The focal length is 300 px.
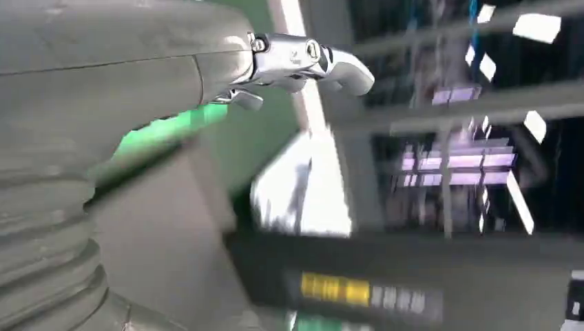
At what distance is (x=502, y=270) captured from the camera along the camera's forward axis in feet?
1.004

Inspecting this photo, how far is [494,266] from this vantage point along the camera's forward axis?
30.8 centimetres

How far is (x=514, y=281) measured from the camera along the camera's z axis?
30.6 centimetres
